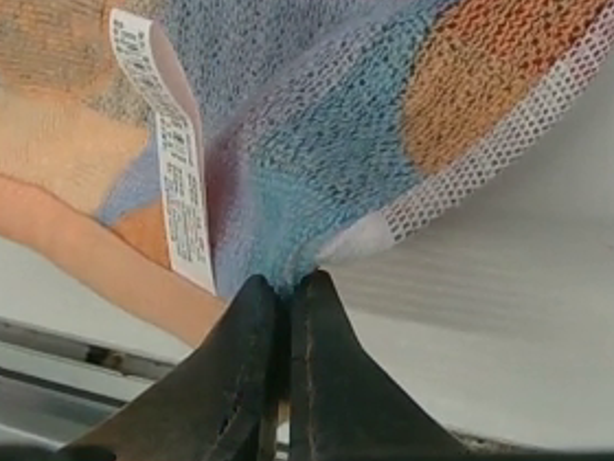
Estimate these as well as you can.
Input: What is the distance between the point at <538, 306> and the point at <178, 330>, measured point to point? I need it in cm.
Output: Approximately 8.6 centimeters.
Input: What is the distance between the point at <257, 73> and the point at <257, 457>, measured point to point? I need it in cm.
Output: Approximately 10.5 centimeters.
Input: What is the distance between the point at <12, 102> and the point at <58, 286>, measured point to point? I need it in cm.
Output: Approximately 5.2 centimeters.
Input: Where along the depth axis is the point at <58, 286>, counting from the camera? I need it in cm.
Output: Approximately 23.3 centimeters.
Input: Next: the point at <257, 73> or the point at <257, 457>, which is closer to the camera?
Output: The point at <257, 457>.
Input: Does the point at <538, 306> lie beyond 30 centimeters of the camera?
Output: No.
